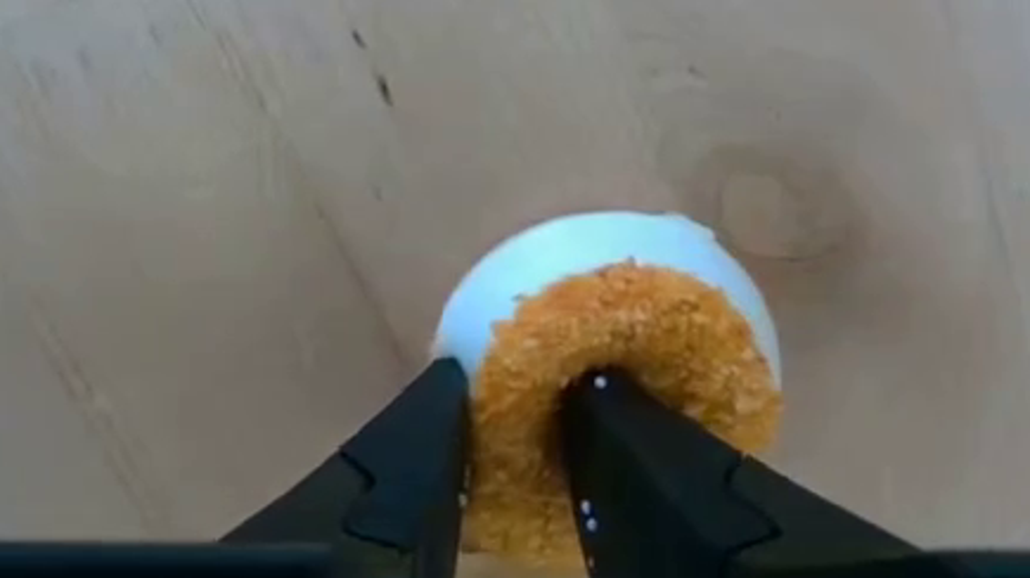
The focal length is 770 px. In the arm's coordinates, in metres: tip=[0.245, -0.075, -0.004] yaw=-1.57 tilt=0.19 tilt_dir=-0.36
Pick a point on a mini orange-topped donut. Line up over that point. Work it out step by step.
Mini orange-topped donut: pixel (635, 356)
Going straight down, the gripper lands at: (520, 391)
Gap right in the picture ≈ 0.010 m
Gap up in the picture ≈ 0.011 m
Picture right, in the arm's axes = (cos(yaw), sin(yaw)) = (cos(-1.57), sin(-1.57)) = (0.001, -1.000)
Picture up, in the arm's axes = (-sin(yaw), cos(yaw)) = (1.000, 0.001)
Move = gap right · picture right + gap up · picture up = 0.010 · (0.001, -1.000) + 0.011 · (1.000, 0.001) = (0.011, -0.010) m
New position = tip + move = (0.245, -0.075) + (0.011, -0.010) = (0.256, -0.085) m
Distance to move = √(0.011² + (-0.010)²) = 0.015 m
Lined up already (within 0.02 m)? 0.015 < 0.02, so yes
